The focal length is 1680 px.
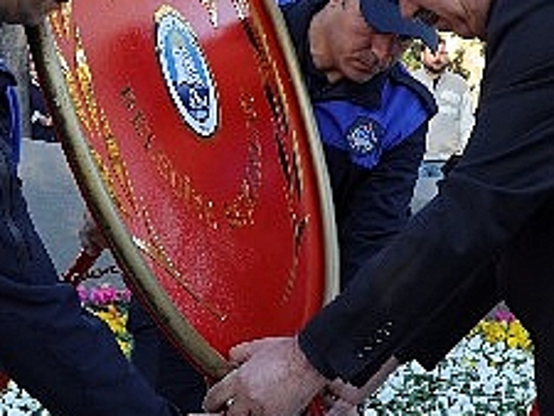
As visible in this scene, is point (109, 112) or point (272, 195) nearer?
point (109, 112)

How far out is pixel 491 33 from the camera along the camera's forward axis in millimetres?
2766

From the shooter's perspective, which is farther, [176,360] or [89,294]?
[89,294]

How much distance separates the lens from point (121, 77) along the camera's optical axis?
2.85 metres

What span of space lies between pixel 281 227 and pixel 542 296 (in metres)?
0.73

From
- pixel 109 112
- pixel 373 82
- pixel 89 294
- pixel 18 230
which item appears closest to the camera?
pixel 18 230

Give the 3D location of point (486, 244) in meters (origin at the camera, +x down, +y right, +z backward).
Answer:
(0.06, 0.34, -2.75)

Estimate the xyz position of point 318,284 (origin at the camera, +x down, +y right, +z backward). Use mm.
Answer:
(156, 85, -3472)

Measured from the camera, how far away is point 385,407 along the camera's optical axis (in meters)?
8.39

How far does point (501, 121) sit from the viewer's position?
2734 millimetres

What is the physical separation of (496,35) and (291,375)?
0.70 metres

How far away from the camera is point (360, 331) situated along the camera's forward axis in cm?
292

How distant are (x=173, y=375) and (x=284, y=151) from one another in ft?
2.83

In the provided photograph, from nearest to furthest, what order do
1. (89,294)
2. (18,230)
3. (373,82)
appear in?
1. (18,230)
2. (373,82)
3. (89,294)

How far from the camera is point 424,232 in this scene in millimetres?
2814

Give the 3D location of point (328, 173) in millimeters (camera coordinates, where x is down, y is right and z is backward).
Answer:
(-80, 118, -3888)

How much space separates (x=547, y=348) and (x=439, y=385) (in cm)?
599

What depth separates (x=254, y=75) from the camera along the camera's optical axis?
141 inches

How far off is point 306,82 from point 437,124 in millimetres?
8179

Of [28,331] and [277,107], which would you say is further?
[277,107]

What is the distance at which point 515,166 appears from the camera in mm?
2706

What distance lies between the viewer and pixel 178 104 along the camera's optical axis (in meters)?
3.08

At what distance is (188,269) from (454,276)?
0.46 metres
